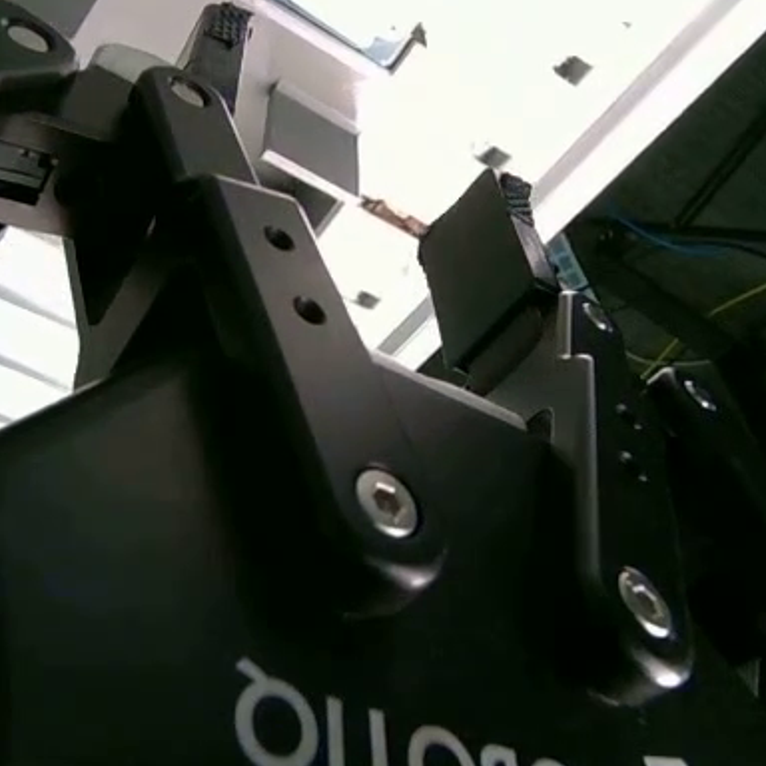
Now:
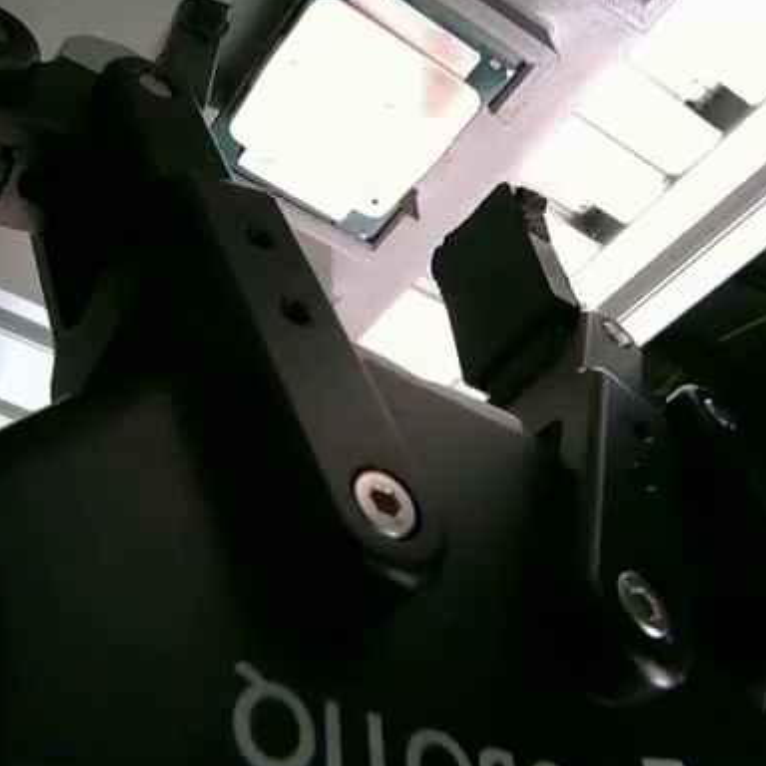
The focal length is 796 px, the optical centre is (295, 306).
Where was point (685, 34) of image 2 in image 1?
out of view
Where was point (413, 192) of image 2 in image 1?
[421, 27]
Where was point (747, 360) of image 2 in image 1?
[743, 329]
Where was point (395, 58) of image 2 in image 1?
out of view
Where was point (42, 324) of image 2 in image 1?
hidden
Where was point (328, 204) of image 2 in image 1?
[357, 33]
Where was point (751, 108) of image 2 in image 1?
out of view
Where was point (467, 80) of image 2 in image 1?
out of view
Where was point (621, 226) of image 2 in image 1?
[590, 68]
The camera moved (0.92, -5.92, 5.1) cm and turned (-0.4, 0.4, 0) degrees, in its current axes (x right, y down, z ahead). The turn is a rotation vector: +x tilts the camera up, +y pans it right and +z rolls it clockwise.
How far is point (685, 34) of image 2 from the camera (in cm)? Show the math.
Same point in image 1: out of view, so can't triangulate
Depth by eye: about 17.4 cm
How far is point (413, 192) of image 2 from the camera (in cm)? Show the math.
Same point in image 1: (421, 27)
Lens distortion: small
With the camera's turn undone = (421, 27) rotated by (0.4, -0.4, 0) degrees = (416, 21)
Shift in y = 21 - 192 = -171 px
Pixels from centre = 21 - 306 = -285 px
Depth = (focal length * move down - pixels from centre * move ahead) / shift = (796 * (-5.92) - (-285) * 5.1) / (-171) = (-4712.32 - (-1453.5)) / (-171) = -3258.82 / (-171) = 19.1 cm
